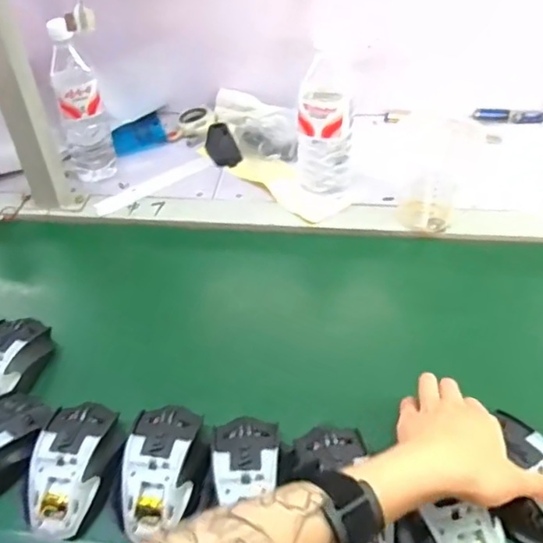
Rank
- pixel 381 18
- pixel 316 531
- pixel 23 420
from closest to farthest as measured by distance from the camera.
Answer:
pixel 316 531
pixel 23 420
pixel 381 18

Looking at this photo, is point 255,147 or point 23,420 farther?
point 255,147

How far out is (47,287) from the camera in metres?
0.721

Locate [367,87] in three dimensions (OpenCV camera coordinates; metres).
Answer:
(0.144, -0.278, 0.878)

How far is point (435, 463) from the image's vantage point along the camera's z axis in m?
0.398

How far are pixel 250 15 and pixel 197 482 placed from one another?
2.173 ft

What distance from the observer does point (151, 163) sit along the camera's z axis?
2.870ft

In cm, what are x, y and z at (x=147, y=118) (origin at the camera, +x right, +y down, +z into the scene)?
(-21.1, -26.1, 96.0)

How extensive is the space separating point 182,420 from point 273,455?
0.095m

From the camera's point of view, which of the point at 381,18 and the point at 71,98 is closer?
the point at 71,98

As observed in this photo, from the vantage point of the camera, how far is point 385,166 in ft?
2.674

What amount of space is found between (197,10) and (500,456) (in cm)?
71.6

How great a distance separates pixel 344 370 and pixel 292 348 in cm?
7.4

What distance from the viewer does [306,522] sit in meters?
0.342

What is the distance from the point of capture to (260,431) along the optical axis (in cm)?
51.2

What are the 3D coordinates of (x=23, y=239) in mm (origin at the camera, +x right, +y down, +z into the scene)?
(-366, -48, 828)

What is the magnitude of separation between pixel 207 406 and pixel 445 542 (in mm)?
394

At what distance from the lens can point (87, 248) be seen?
0.739 meters

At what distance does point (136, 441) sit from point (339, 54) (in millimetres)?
629

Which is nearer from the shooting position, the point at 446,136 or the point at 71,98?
the point at 71,98

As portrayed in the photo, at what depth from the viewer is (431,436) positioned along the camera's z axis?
42.7cm

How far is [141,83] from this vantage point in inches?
35.40

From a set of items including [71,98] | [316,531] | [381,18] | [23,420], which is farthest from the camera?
[381,18]
